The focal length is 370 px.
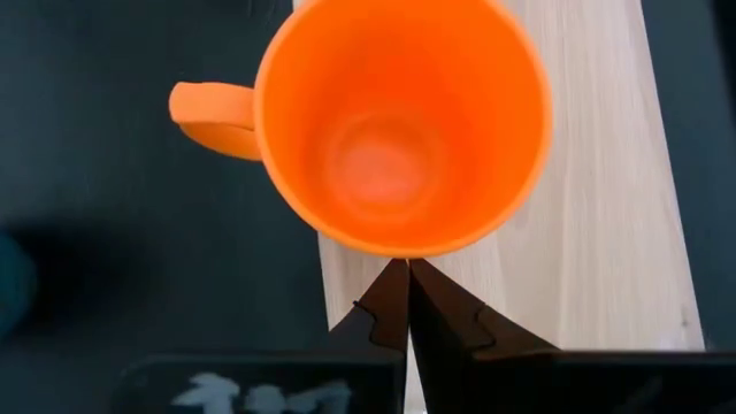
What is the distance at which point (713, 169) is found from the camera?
0.248m

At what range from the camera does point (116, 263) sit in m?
0.223

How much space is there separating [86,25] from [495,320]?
0.303 metres

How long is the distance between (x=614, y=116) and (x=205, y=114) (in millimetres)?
216

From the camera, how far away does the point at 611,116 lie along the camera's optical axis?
21.2cm

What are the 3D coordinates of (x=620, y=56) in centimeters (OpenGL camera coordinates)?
(14.6, 8.9, -21.5)

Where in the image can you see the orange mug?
(401, 127)

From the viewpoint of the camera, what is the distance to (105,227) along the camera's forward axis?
0.225m

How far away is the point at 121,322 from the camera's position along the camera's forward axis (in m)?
0.219

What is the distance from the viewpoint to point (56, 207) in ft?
0.740

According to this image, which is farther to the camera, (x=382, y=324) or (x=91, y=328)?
(x=91, y=328)

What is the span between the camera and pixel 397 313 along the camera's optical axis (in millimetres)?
70

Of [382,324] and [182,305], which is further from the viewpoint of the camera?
[182,305]

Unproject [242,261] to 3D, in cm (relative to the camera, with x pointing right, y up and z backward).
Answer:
(-7.8, -3.2, -22.6)

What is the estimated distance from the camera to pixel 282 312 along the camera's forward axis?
22.3cm

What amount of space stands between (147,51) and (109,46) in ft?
0.081

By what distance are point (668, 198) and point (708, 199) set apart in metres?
0.067
